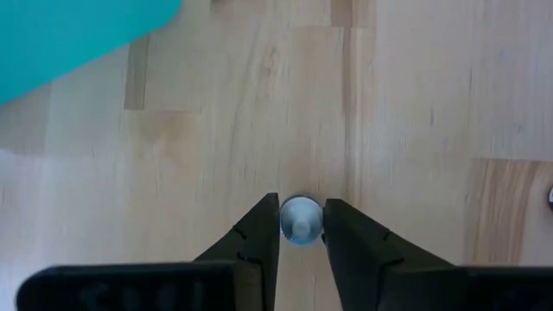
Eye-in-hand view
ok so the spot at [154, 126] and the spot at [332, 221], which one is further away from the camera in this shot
spot at [154, 126]
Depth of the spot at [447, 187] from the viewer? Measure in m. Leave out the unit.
0.134
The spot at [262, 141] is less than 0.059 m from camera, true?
No.
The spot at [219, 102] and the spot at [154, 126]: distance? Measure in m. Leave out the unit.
0.038
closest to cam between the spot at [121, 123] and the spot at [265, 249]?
spot at [265, 249]
